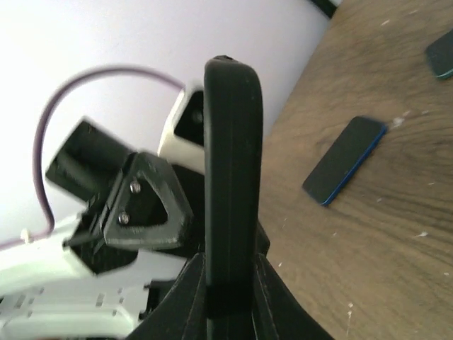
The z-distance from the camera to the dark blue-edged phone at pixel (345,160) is 412 millimeters.
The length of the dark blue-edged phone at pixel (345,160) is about 147 millimeters.
